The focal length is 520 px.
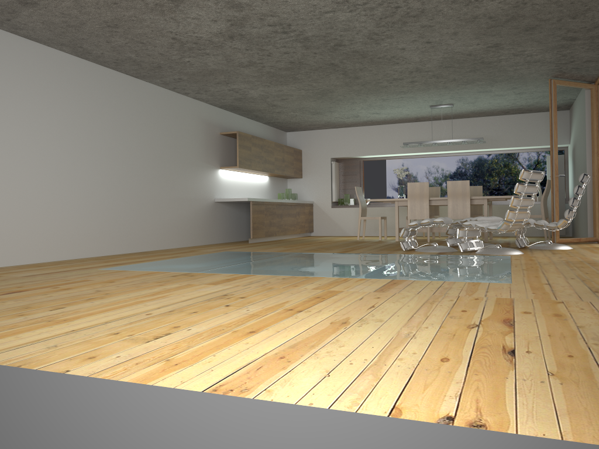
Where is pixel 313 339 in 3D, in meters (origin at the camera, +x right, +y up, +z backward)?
(0.06, -0.52, -2.05)

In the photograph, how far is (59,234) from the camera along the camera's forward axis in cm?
600

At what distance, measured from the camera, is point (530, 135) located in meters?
10.3

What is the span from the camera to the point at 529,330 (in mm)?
2151

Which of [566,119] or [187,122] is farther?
[187,122]

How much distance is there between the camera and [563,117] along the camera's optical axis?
763 centimetres

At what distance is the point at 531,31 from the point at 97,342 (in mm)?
5472

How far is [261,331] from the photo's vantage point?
86.6 inches

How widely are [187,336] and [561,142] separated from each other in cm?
713

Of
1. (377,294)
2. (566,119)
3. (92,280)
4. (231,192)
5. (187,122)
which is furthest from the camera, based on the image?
(231,192)

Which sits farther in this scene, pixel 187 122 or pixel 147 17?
pixel 187 122

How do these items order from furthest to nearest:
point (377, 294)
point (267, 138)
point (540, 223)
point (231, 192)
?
point (267, 138) > point (231, 192) > point (540, 223) > point (377, 294)

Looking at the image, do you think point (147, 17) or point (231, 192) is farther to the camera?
point (231, 192)

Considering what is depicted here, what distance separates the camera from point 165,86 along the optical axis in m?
7.80

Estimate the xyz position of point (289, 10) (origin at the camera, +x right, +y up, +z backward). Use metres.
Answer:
(-0.10, 1.90, -4.95)

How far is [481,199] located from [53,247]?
21.2 feet

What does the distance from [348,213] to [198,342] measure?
9.78 metres

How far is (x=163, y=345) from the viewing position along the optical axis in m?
1.98

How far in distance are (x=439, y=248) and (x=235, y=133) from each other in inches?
173

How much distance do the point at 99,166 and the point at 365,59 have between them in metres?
3.64

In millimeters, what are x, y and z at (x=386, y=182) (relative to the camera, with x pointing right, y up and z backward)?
(1989, 598, -11795)

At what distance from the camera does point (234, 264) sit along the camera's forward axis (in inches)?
206

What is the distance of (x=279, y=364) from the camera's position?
171 cm
